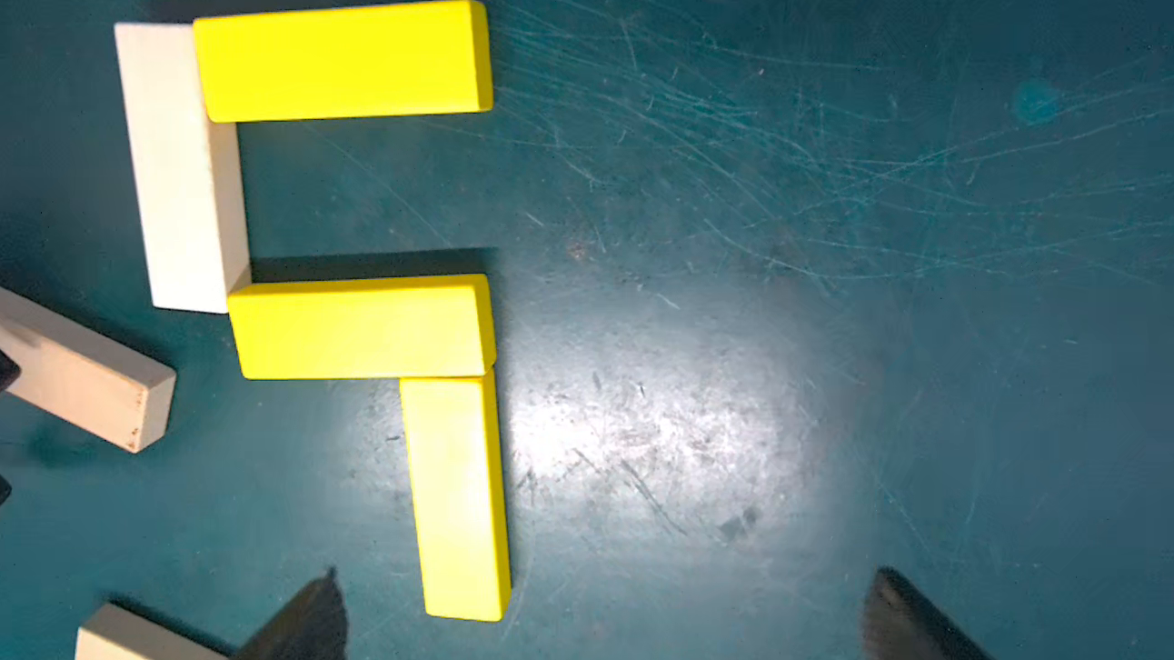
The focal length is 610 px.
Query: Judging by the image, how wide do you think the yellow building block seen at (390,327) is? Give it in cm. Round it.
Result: 3 cm
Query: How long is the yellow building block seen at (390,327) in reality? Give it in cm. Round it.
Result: 9 cm
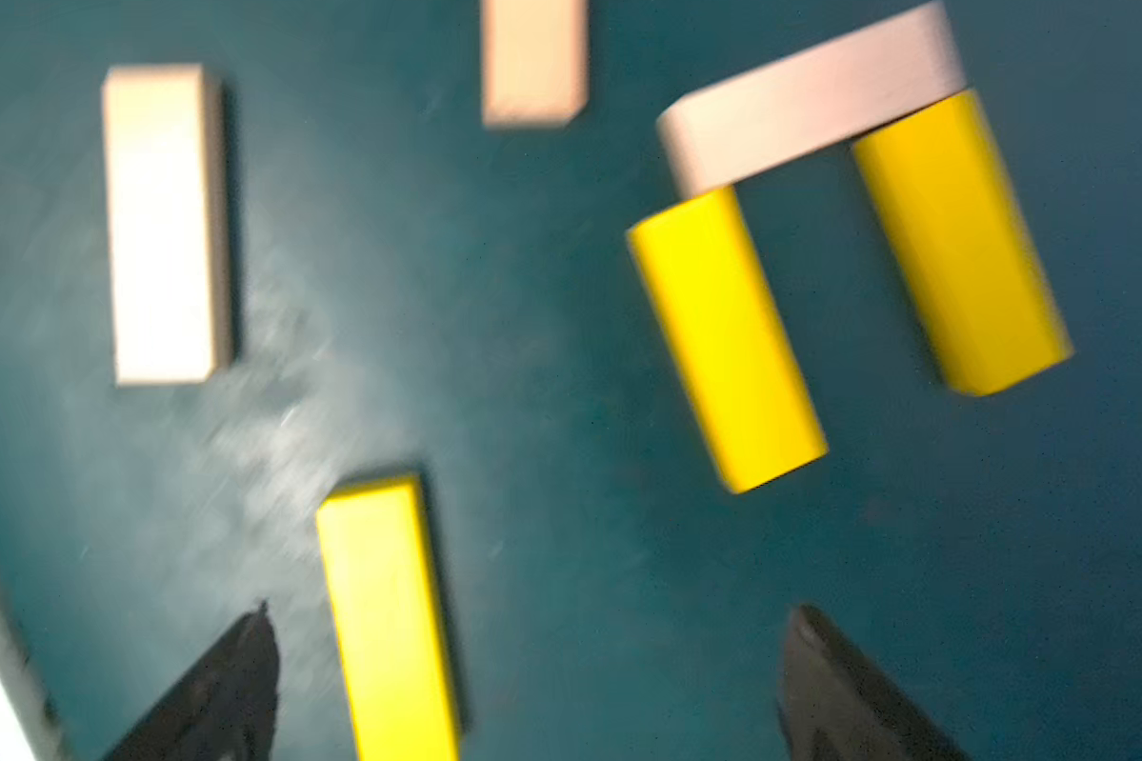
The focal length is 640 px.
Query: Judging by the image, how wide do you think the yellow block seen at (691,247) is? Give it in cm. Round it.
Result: 4 cm
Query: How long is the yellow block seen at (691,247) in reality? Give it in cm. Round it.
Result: 9 cm
